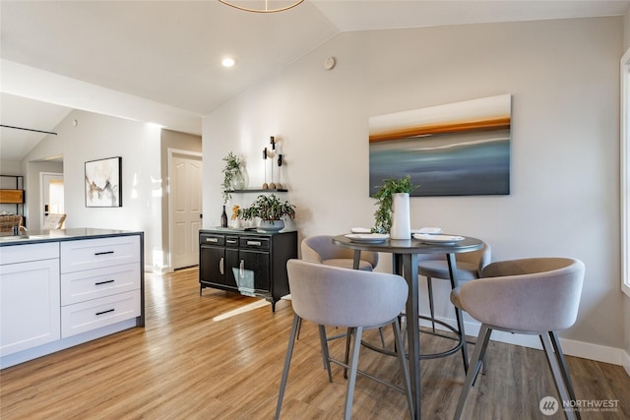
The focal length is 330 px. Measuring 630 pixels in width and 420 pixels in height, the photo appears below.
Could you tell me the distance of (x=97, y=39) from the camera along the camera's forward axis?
118 inches

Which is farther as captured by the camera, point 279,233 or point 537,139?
point 279,233

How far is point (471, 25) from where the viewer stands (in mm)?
2789

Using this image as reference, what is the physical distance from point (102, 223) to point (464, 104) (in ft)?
21.8

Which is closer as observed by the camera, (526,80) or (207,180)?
(526,80)

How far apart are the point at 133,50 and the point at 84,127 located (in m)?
4.49

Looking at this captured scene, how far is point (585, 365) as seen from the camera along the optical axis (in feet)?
7.55

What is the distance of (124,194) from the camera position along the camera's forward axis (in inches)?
233

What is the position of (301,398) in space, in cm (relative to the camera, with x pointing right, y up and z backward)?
(-8, -109, -189)

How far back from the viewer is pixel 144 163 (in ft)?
18.4

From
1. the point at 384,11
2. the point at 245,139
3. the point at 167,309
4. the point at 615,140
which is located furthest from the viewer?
the point at 245,139

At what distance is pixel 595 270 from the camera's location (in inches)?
93.7

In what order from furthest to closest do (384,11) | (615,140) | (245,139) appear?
(245,139), (384,11), (615,140)

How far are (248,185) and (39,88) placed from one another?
2408 millimetres

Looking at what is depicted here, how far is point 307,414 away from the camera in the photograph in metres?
1.75

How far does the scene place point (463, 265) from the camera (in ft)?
8.07

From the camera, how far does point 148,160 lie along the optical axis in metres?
5.53

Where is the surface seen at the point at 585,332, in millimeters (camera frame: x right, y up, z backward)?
(2008, -914, -2426)

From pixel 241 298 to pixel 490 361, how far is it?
105 inches

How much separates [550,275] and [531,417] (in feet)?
2.90

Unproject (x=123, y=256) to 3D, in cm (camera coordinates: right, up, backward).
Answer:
(-168, -41, -286)

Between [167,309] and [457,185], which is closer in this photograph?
[457,185]

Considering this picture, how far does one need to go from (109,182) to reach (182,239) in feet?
6.35
